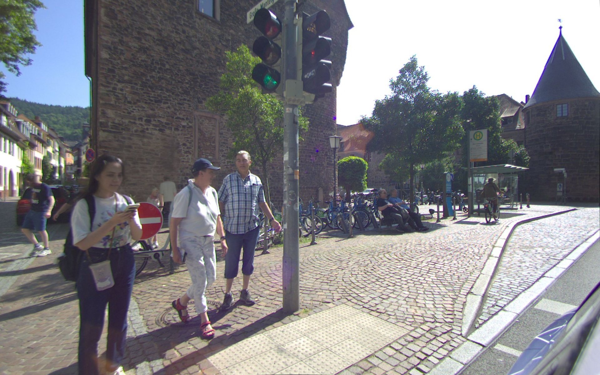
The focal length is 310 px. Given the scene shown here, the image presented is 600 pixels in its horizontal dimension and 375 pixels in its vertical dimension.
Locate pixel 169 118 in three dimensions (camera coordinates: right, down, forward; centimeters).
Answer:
(-570, -282, 1396)

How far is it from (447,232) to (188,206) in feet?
25.3

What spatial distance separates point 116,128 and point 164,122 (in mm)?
2019

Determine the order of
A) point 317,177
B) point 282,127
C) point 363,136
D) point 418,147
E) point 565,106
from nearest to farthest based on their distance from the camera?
1. point 282,127
2. point 418,147
3. point 363,136
4. point 317,177
5. point 565,106

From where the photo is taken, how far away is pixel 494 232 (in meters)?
8.66

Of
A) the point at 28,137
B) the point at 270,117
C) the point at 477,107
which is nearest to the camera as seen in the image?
the point at 270,117

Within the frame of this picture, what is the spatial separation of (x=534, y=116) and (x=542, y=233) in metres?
38.4

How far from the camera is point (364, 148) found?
43.8ft

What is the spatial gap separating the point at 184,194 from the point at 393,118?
1219 centimetres

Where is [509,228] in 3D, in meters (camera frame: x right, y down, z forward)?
(6.49, 1.32, 9.43)

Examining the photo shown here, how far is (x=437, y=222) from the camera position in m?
11.4

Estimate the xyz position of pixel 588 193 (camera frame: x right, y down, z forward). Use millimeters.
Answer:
(33042, 1015, 35045)

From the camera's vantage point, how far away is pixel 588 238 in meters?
8.69

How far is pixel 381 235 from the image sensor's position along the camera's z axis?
334 inches

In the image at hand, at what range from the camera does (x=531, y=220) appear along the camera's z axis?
1328cm

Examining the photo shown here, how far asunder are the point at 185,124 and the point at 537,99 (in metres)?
43.1

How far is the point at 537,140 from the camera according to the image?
38.5 meters

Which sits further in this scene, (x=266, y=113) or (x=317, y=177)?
(x=317, y=177)

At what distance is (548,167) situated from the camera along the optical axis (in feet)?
122

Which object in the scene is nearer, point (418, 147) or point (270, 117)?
point (270, 117)

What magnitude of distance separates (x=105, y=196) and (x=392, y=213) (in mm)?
8177

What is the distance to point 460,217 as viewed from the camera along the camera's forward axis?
42.8 feet

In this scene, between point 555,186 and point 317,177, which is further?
point 555,186
